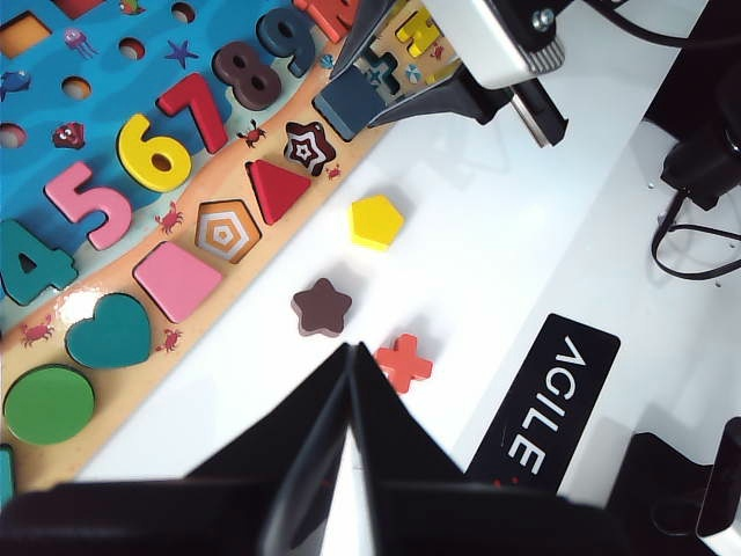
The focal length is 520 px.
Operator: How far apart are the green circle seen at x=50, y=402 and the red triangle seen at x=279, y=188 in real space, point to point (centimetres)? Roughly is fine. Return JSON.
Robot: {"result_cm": 15}
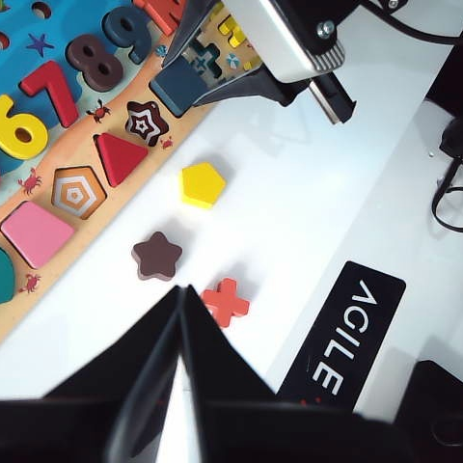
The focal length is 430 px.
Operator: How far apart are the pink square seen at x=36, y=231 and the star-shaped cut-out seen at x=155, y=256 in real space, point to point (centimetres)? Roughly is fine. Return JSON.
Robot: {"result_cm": 8}
